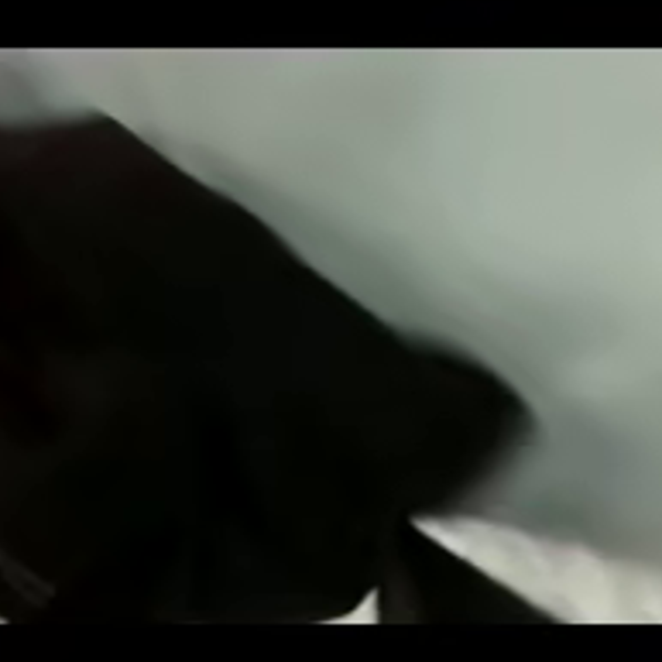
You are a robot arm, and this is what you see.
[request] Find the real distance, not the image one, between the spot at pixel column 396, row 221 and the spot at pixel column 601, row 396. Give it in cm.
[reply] around 4.5 centimeters
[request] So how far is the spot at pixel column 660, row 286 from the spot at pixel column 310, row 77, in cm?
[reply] around 6.5 centimeters
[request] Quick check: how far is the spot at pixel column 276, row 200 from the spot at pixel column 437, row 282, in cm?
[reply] around 3.6 centimeters
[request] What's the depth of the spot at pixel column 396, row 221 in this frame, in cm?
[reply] around 13.8 centimeters
